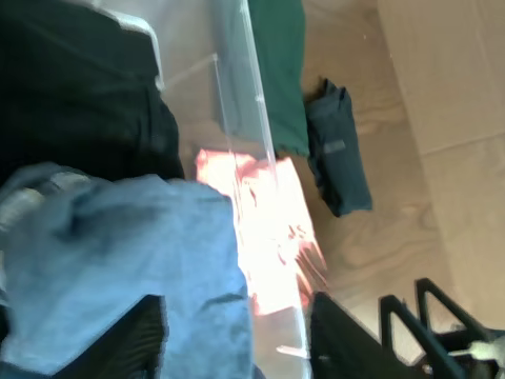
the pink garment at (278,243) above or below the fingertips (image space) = above
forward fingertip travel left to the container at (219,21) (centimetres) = 26.2
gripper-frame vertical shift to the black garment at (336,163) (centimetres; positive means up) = -11.2
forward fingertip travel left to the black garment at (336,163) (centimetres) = 39.3
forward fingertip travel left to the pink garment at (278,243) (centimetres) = 25.3
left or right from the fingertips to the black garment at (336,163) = right
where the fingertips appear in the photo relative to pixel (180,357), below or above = above
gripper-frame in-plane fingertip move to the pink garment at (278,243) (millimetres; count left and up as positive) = (-58, -155)
